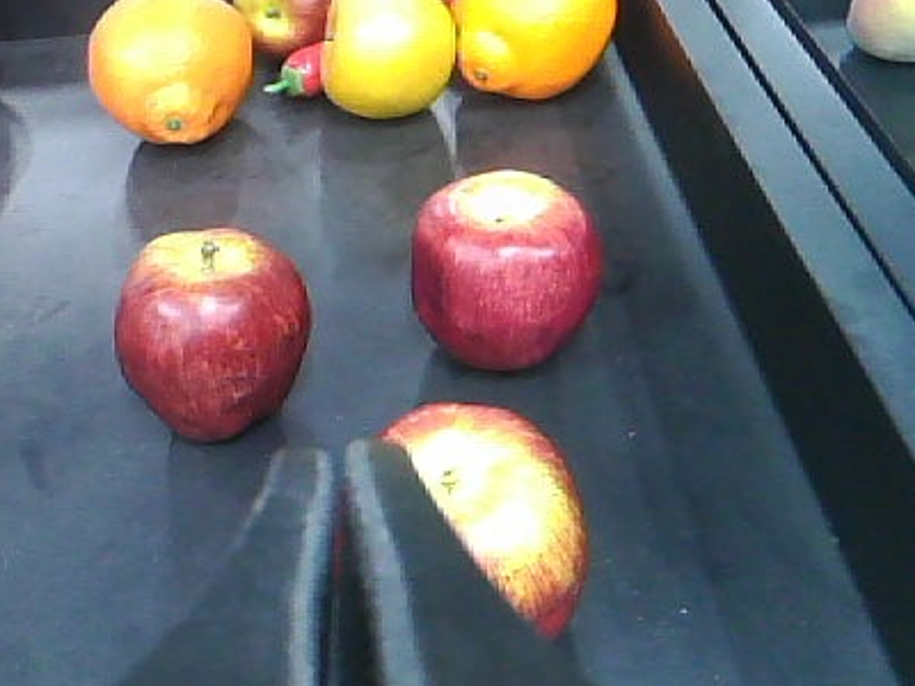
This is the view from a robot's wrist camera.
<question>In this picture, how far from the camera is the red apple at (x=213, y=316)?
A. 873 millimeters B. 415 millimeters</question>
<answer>B</answer>
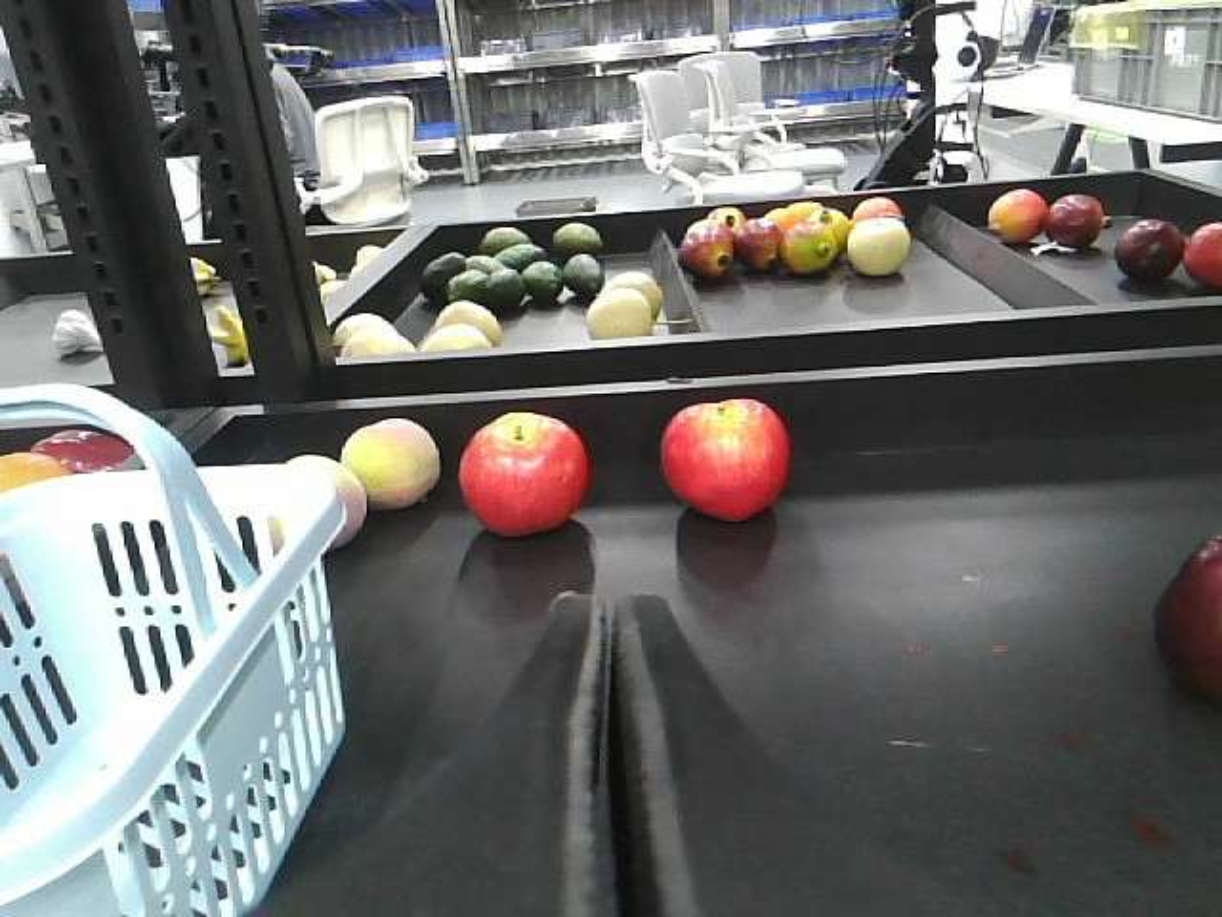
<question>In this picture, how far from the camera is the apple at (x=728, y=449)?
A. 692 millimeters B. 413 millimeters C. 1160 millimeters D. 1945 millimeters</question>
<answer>A</answer>
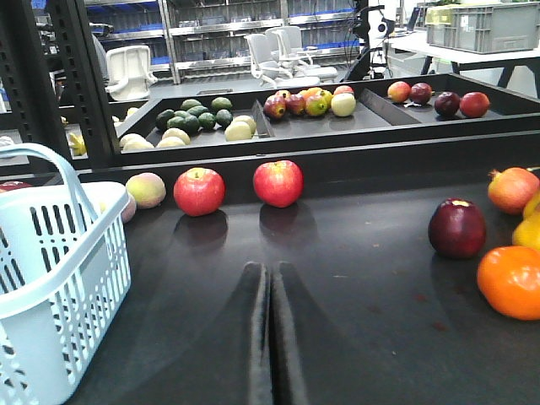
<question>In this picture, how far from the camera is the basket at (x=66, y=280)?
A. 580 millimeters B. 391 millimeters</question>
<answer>B</answer>
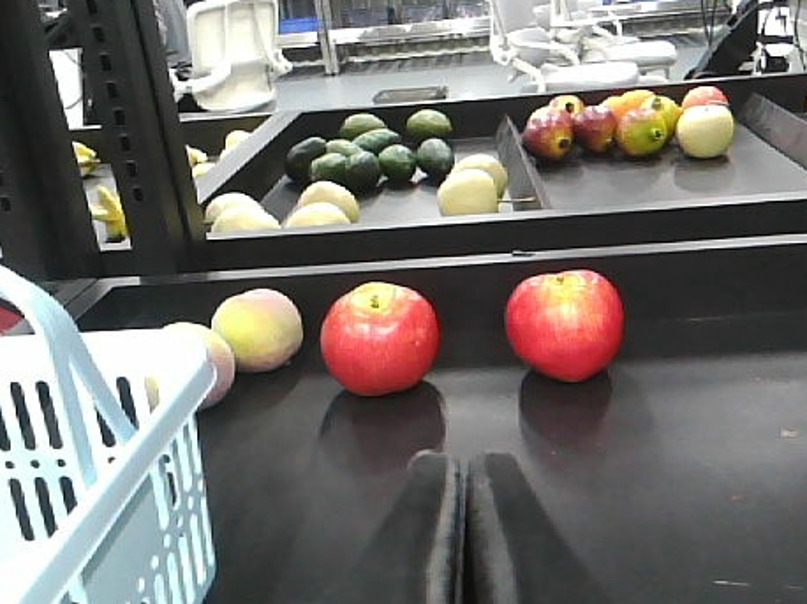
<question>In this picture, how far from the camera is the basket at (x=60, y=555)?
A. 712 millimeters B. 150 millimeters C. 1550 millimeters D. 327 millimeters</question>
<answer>D</answer>
